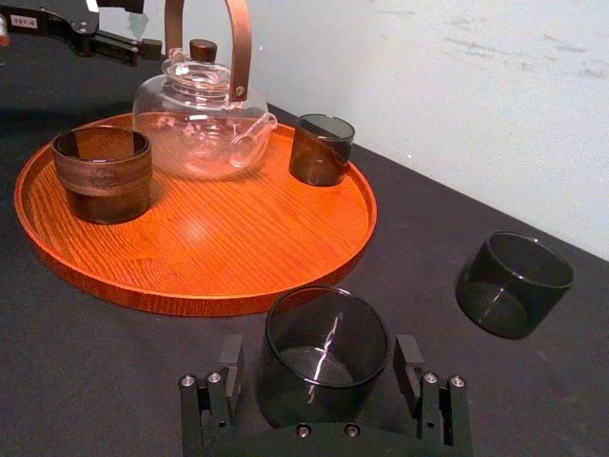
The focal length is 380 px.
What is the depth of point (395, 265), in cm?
33.7
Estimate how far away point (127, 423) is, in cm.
19.4
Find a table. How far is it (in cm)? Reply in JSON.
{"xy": [96, 401], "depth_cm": 19.9}
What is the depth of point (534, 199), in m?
0.440
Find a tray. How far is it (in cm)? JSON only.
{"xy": [220, 229], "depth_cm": 32.8}
